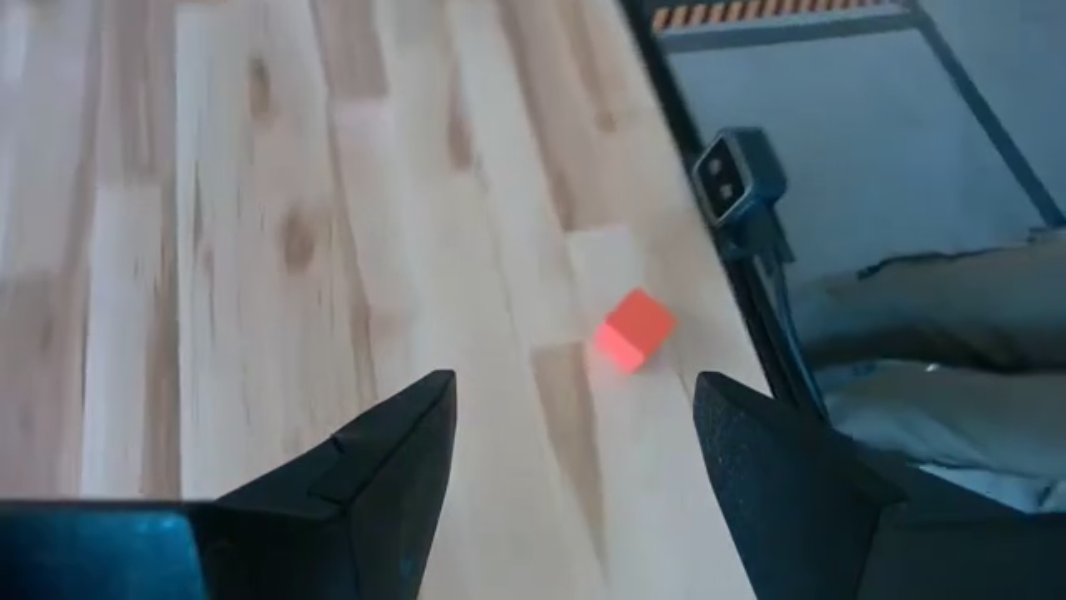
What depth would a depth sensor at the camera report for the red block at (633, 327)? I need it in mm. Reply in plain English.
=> Close to 283 mm.
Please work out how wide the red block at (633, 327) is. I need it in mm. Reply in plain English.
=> I'd put it at 33 mm.
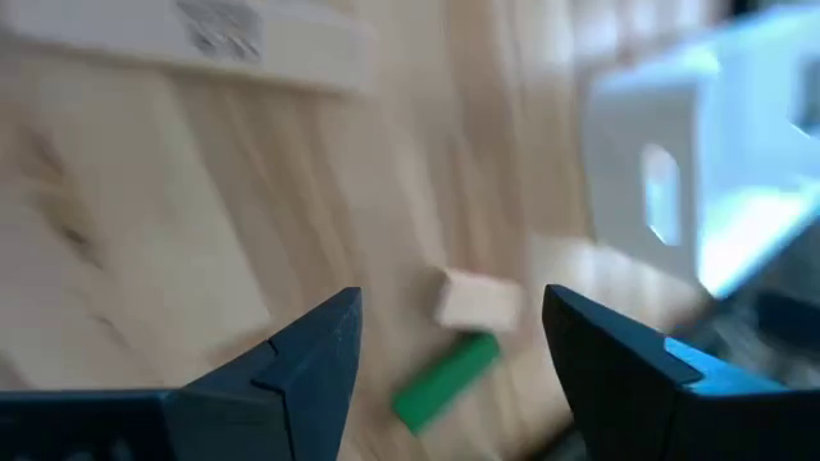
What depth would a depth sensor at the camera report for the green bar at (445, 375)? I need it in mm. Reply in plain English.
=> Close to 254 mm.
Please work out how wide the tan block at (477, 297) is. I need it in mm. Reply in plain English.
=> I'd put it at 33 mm.
